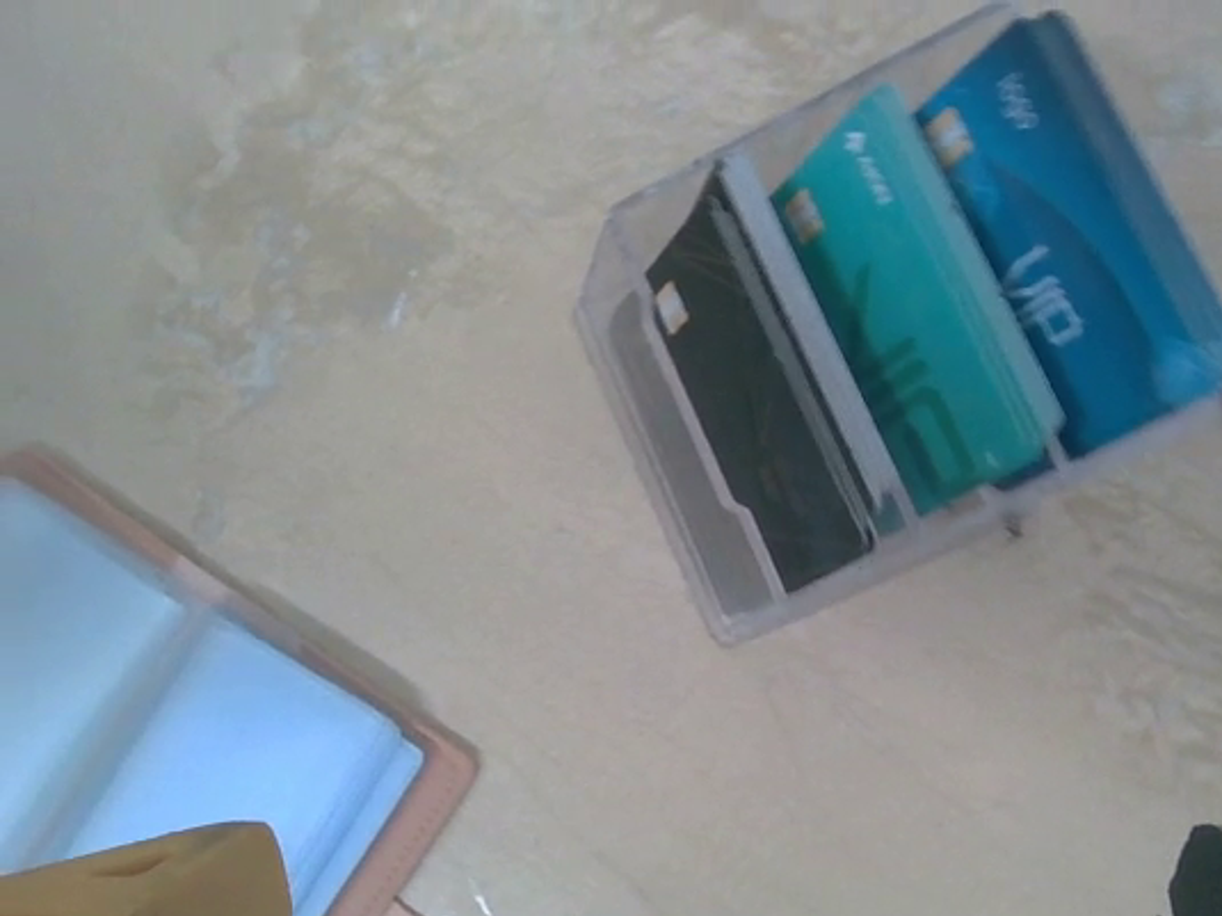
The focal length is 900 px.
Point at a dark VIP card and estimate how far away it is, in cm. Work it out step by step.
Position in the image: (718, 314)
Endpoints: (680, 231), (830, 569)
Size in the image = √((830 − 680)² + (569 − 231)²) = 370 px
True size ≈ 8.7 cm
Depth = focal length × true size ÷ size in the image = 900 × 8.7 ÷ 370 = 21.2 cm
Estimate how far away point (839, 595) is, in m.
0.24
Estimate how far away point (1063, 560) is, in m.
0.24
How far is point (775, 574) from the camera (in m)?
0.20
